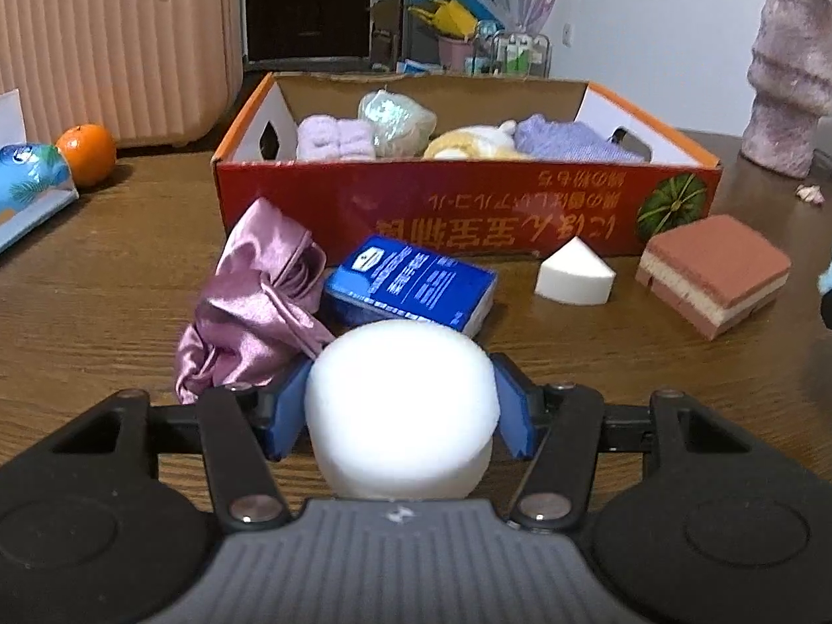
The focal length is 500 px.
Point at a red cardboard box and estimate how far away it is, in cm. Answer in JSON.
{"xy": [443, 205], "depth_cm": 27.8}
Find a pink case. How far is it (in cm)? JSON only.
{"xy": [112, 23], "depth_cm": 37.1}
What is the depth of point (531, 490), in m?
0.065
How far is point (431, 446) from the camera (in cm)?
11.2
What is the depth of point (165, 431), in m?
0.090
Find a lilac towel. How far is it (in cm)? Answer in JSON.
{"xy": [325, 139], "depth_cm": 34.0}
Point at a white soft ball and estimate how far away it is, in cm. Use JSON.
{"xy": [403, 411], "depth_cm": 11.8}
